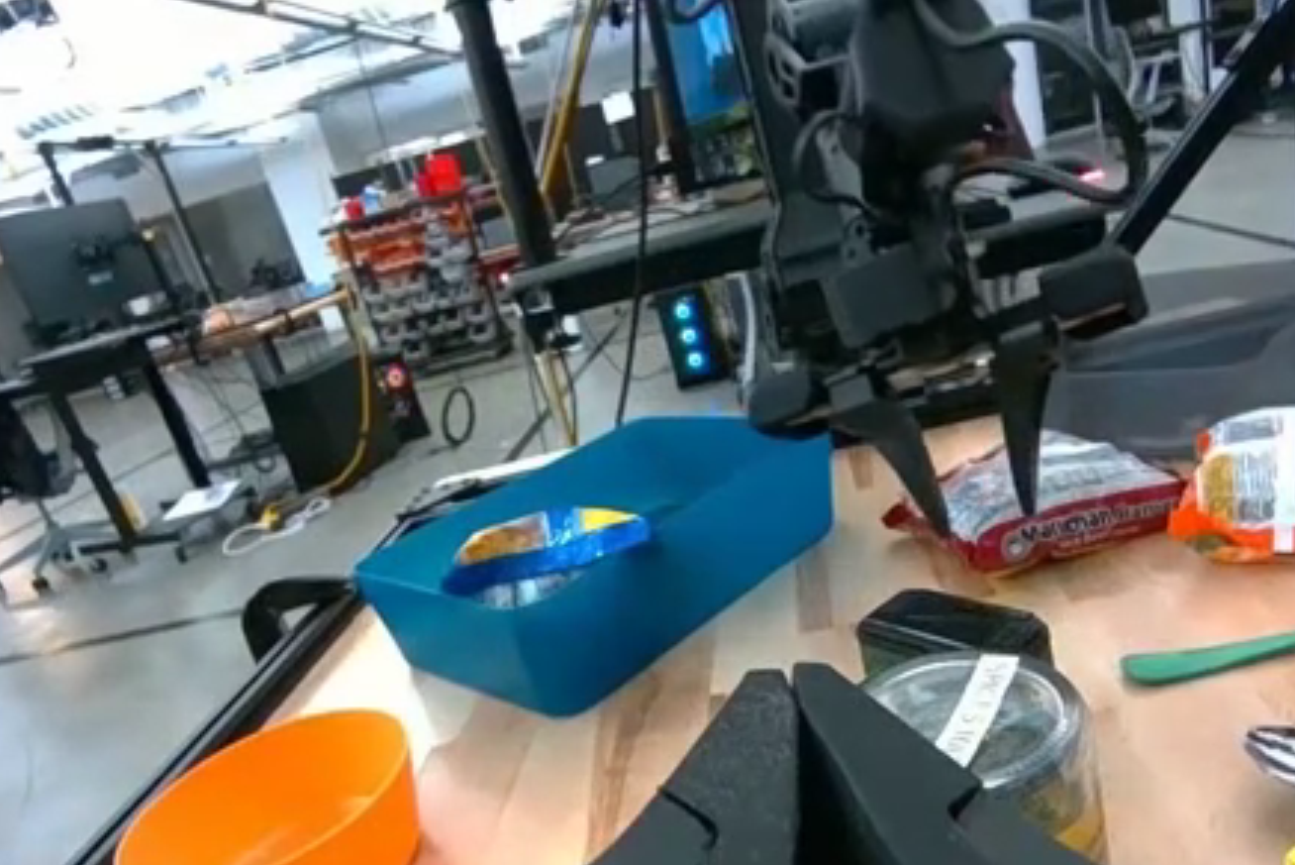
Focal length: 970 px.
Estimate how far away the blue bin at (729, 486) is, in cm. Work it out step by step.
Actual size ~ 27.6 cm
Opposite edges: (410, 665), (827, 456)
Size in the image = sqrt((827 - 410)**2 + (665 - 456)**2) = 466 px
Depth = focal length * actual size / size in the image = 970 * 27.6 / 466 = 57.5 cm
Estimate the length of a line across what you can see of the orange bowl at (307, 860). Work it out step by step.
Actual size ~ 11.9 cm
Opposite edges: (135, 820), (414, 807)
Size in the image = sqrt((414 - 135)**2 + (820 - 807)**2) = 279 px
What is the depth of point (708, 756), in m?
0.08
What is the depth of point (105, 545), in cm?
418.5
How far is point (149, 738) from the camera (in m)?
2.67
